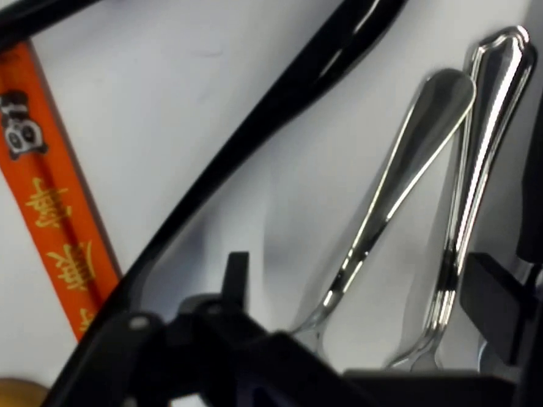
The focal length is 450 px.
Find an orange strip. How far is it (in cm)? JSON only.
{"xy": [6, 90], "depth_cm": 16.4}
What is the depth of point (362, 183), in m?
0.175
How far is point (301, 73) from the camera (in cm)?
15.8
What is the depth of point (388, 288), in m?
0.187
